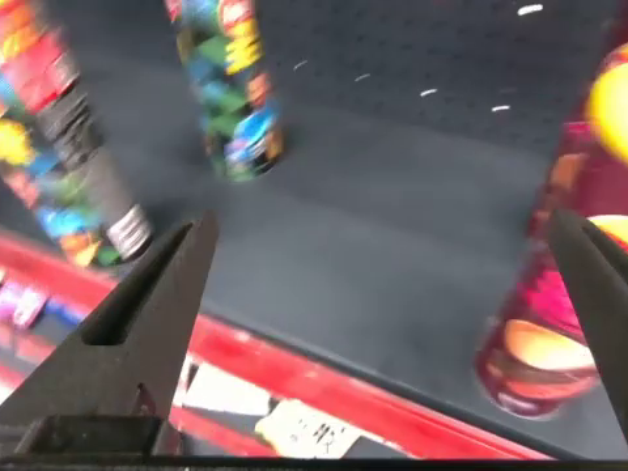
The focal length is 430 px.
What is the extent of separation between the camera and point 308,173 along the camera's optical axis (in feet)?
1.38

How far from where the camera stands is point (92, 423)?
2.52 inches

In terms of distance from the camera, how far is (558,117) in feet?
1.28

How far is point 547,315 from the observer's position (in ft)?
0.61

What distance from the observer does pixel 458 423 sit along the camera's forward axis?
25.7 centimetres

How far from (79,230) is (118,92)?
0.30 m

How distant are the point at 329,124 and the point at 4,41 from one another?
0.31 meters

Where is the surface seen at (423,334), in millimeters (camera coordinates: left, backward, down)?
(-76, -296, 69)

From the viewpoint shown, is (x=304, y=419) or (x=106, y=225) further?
(x=304, y=419)

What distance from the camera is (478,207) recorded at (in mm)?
378

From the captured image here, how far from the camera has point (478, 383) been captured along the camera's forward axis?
0.27m

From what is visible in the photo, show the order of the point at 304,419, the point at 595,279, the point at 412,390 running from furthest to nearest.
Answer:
1. the point at 304,419
2. the point at 412,390
3. the point at 595,279

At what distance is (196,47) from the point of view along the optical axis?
310 mm

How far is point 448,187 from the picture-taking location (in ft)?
1.30

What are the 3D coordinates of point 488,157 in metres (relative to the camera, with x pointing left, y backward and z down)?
(-0.178, -0.426, -0.079)

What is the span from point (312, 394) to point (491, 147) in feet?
1.01

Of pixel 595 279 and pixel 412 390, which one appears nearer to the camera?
pixel 595 279

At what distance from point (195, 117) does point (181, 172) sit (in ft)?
0.32

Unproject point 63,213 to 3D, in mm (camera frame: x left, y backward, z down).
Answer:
(161, -290, -14)

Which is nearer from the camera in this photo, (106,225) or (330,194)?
(106,225)

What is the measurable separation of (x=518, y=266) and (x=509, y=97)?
17.3 centimetres

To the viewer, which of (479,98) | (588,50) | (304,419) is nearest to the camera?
(588,50)

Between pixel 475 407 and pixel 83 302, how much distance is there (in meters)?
0.31
